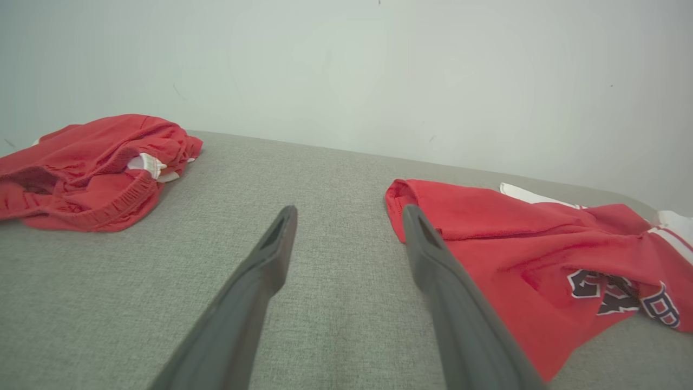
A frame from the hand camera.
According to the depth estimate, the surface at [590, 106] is 0.601 m from the camera.
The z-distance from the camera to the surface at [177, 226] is 0.239 m.
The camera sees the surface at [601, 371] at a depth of 0.192 m.
